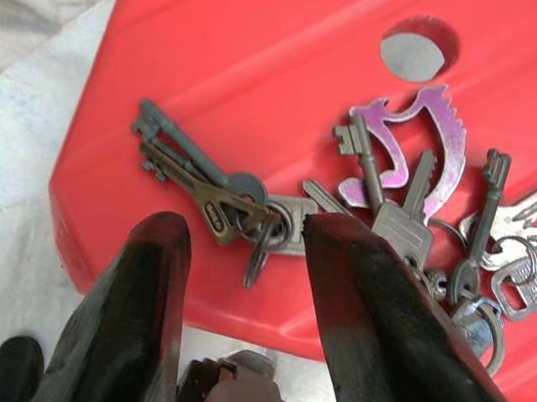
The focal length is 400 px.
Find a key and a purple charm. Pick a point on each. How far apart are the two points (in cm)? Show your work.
Key: pixel (466, 277), depth ≈ 13.4 cm
Purple charm: pixel (429, 100), depth ≈ 14.8 cm
Difference in the image plane ≈ 6.6 cm
Depth difference = 14.8 - 13.4 = 1.4 cm
Distance = √(difference in the image plane² + depth difference²) = √(6.6² + 1.4²) = 6.7 cm
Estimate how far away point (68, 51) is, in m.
0.649
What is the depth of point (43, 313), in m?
0.570
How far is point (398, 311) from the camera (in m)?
0.059
